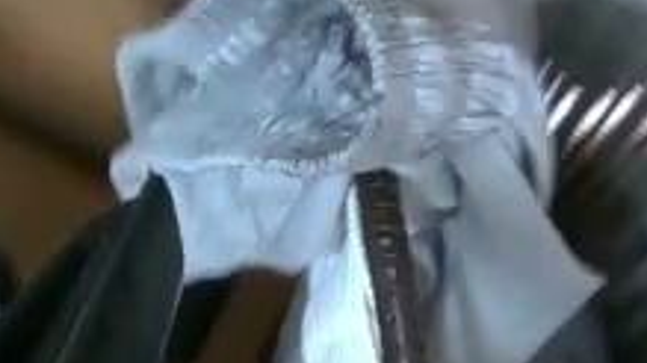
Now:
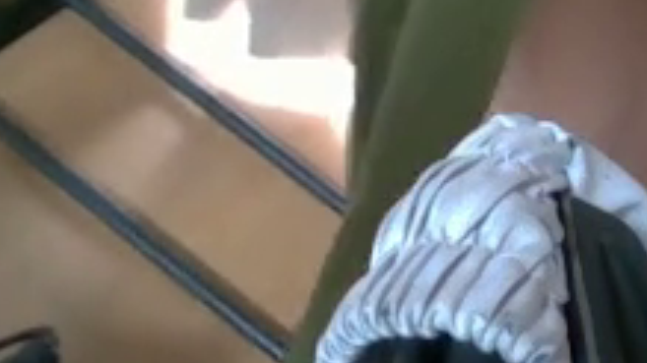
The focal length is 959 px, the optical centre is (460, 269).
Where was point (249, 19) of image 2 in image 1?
out of view
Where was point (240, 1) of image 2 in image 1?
out of view
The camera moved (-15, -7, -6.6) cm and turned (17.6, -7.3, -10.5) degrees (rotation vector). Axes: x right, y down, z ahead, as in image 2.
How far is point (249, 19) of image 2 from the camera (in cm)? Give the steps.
In image 1: out of view, so can't triangulate
Estimated depth ≈ 94.7 cm
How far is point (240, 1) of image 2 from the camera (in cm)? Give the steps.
In image 1: out of view, so can't triangulate
Estimated depth ≈ 97.9 cm
